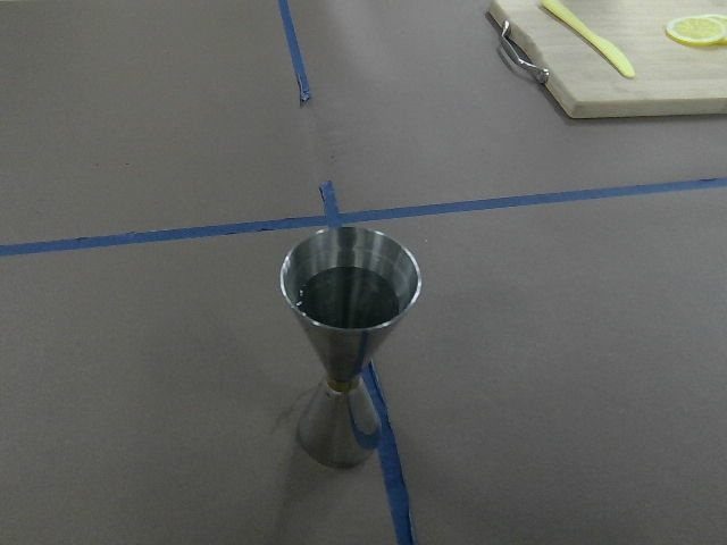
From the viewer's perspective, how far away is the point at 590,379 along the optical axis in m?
0.293

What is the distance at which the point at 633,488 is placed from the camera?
254 mm

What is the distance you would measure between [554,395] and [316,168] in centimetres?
23.7

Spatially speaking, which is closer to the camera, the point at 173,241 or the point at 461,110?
the point at 173,241

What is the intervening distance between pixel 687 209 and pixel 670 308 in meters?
0.109

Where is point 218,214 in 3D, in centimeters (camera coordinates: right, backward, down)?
(-10.1, -36.7, -4.3)

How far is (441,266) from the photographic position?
1.133 feet

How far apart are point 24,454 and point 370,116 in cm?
34.9

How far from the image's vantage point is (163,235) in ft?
1.148

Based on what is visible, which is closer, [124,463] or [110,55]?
[124,463]

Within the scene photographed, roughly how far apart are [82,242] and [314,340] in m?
0.232

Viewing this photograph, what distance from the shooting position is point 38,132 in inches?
16.46

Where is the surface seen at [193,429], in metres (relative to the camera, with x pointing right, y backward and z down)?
(-0.085, -0.263, 0.077)

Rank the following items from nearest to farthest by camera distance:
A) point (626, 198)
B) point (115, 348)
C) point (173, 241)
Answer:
point (115, 348)
point (173, 241)
point (626, 198)

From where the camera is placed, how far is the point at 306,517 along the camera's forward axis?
23.8 cm

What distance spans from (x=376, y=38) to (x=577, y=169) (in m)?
0.267

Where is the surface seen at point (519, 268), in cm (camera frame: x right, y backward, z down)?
(10.2, -34.8, -0.5)

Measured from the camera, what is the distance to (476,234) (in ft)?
1.204

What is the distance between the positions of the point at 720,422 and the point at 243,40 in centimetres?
51.7

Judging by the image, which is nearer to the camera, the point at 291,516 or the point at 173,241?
the point at 291,516

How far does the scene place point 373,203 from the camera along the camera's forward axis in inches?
15.08

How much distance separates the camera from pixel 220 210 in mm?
369

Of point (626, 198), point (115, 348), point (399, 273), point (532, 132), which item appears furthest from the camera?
point (532, 132)
